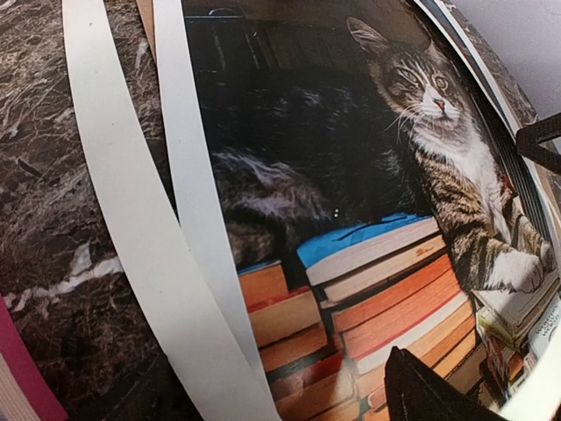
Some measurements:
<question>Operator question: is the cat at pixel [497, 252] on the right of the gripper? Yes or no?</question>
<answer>Yes.</answer>
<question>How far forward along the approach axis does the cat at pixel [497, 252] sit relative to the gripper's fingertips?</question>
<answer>The cat at pixel [497, 252] is 7.1 cm ahead.</answer>
